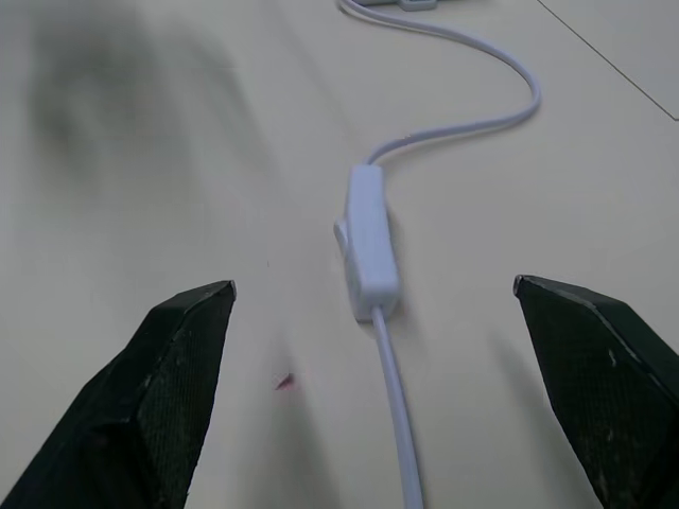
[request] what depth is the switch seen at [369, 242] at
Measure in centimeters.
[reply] 15.0
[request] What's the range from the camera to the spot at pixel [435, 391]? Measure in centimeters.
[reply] 14.0
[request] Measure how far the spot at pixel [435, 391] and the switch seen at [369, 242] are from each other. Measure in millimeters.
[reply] 56
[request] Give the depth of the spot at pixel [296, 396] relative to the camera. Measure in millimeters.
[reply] 139
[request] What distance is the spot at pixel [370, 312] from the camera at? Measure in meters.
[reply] 0.149
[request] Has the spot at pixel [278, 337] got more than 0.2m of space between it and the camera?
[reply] no
